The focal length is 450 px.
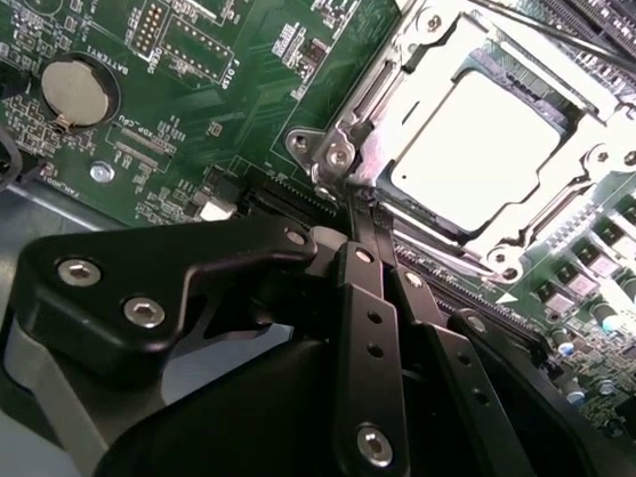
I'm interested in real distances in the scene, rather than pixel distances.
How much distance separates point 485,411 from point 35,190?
6.19 inches

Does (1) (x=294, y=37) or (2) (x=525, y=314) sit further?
(2) (x=525, y=314)

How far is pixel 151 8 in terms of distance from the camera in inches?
5.16

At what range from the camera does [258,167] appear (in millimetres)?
154

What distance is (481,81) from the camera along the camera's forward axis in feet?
0.43

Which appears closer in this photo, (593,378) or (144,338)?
(144,338)

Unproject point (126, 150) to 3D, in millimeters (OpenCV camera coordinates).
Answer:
(-64, -30, 154)

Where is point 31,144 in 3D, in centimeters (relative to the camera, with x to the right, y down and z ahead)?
(-9.7, -3.2, 15.4)

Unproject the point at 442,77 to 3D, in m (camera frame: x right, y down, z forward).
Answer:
(0.036, -0.047, 0.130)

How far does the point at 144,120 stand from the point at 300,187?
0.181 ft

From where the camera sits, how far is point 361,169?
145 mm

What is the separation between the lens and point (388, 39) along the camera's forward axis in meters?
0.13

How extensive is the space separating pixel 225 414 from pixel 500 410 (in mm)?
51

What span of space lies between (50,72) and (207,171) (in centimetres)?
5.3

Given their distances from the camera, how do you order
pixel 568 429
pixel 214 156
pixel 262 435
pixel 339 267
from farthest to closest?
1. pixel 214 156
2. pixel 339 267
3. pixel 568 429
4. pixel 262 435

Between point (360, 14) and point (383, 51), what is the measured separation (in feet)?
0.04

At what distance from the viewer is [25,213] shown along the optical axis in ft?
0.50

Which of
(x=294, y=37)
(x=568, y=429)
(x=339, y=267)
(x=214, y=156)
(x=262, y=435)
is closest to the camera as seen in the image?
(x=262, y=435)

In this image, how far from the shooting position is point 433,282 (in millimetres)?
170

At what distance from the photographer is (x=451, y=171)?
144 millimetres

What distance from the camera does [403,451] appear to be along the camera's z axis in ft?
0.21

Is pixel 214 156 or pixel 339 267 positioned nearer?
pixel 339 267
